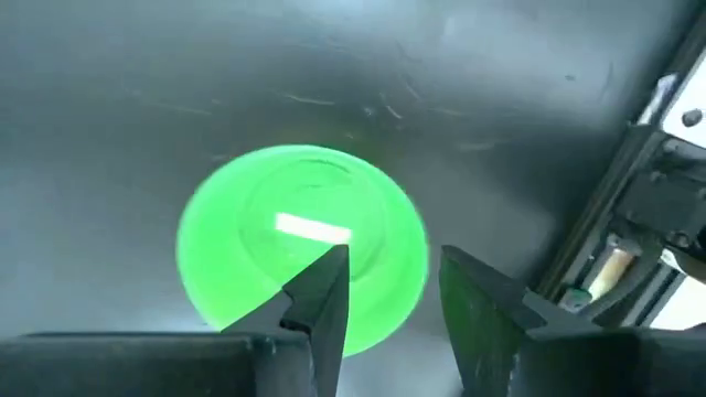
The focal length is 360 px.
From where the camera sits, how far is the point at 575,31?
0.607ft

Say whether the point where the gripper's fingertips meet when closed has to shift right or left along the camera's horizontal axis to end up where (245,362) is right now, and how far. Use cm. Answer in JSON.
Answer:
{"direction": "left", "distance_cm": 2.1}

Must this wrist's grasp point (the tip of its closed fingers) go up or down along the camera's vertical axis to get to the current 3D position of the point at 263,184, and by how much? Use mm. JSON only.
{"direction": "up", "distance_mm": 27}

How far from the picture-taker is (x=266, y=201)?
20.6 cm

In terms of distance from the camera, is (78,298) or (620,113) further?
(78,298)

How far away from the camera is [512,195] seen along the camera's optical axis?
214 millimetres

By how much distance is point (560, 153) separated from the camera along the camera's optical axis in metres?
0.203

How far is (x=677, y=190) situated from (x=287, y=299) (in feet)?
0.629

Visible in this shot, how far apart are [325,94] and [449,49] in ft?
0.230

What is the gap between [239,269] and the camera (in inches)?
8.05

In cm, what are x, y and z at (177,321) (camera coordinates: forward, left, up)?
(24.7, 12.3, -8.4)

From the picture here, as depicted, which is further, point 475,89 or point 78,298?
point 78,298

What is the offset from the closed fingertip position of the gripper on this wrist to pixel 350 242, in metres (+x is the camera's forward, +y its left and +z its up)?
(0.102, 0.013, -0.006)

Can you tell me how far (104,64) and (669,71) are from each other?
0.300 metres

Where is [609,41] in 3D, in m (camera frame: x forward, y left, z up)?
(0.186, -0.134, 0.083)

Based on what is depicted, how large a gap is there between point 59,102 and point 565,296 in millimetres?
309

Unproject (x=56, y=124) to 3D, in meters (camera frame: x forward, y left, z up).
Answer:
(0.205, 0.173, 0.044)

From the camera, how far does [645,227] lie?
0.183m

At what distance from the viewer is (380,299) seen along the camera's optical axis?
0.198m

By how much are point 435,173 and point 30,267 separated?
10.74 inches

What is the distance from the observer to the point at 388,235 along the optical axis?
20.7cm

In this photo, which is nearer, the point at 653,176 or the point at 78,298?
the point at 653,176

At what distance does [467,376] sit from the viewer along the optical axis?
83 mm

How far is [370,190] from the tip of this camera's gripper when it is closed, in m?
0.096

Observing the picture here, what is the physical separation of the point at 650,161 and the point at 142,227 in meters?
0.292
